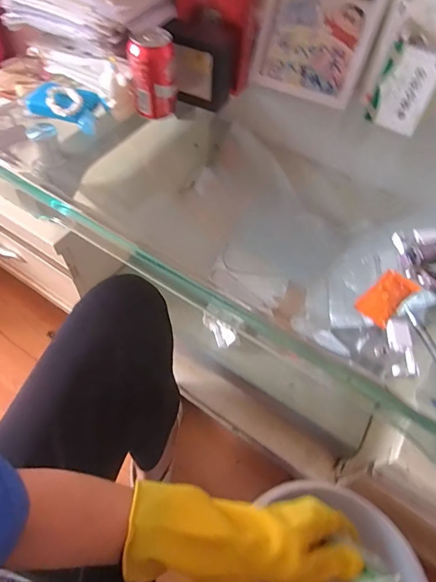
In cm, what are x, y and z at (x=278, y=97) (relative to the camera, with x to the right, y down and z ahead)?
(12.1, -38.7, 76.2)

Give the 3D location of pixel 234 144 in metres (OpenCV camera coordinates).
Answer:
(0.038, -0.325, 0.855)

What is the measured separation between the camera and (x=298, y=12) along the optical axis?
58.8cm

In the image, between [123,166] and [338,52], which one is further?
[123,166]

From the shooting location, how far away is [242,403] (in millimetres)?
795

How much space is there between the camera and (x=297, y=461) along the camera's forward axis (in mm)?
729

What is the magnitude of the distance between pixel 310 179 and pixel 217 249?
277 mm

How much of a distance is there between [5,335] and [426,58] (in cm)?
97.1

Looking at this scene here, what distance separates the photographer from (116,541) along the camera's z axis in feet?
1.20

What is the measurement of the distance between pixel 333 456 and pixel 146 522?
0.47 metres

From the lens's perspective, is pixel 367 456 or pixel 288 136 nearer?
pixel 367 456

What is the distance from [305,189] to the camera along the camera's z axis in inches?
33.40

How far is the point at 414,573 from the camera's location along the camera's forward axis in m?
0.54

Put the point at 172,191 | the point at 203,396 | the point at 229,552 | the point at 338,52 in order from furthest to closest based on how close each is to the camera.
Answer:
the point at 172,191 > the point at 203,396 > the point at 338,52 > the point at 229,552

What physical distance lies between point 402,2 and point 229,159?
0.43 meters

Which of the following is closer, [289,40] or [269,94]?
[289,40]

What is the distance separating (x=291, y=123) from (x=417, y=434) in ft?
1.96

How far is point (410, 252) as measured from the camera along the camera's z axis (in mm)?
467

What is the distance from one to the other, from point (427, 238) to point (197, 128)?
21.66 inches

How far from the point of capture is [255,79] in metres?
0.66

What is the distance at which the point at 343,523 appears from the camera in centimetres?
43.3

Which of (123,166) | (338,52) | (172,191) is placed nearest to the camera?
(338,52)

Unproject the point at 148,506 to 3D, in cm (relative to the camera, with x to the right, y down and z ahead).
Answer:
(-6.3, 19.2, 37.2)
